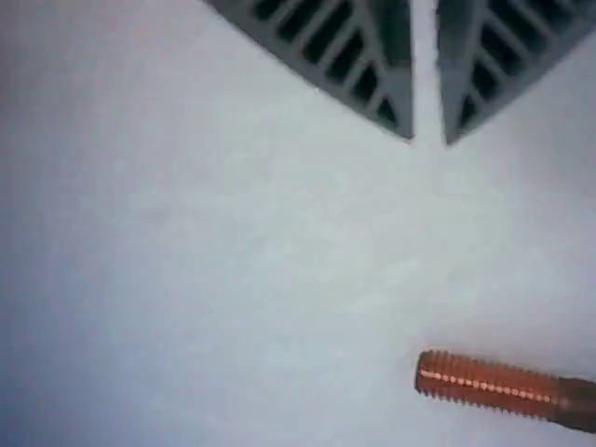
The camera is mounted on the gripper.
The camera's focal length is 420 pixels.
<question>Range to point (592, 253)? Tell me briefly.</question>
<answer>Depth: 21.3cm.</answer>
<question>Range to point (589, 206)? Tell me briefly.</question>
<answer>Depth: 21.9cm.</answer>
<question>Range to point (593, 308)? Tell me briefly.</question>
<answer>Depth: 20.5cm.</answer>
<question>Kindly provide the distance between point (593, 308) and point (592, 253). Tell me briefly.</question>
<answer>It comes to 2.7cm.</answer>
